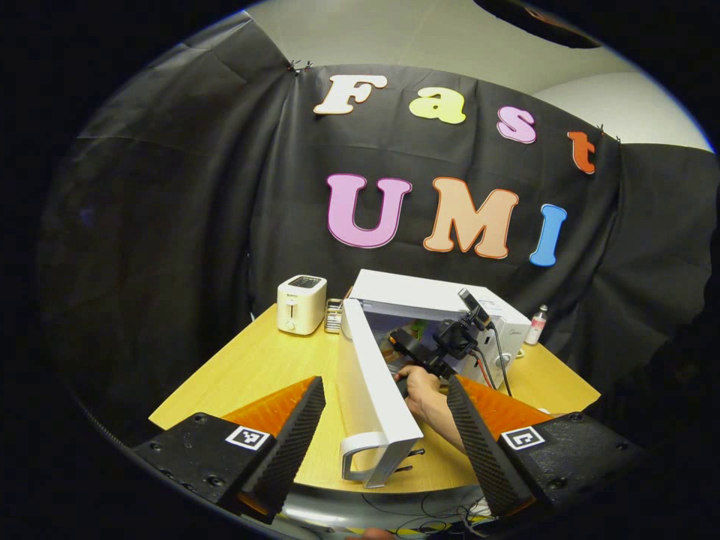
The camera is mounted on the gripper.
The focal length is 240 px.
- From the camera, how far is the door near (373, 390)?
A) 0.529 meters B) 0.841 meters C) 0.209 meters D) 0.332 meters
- C)
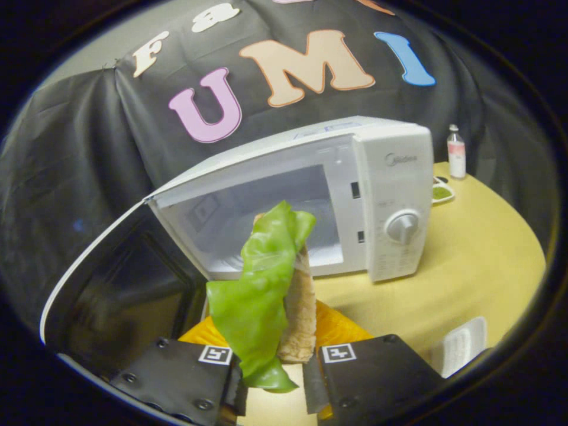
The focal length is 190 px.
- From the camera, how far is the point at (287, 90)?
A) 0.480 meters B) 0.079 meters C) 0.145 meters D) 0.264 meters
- A)
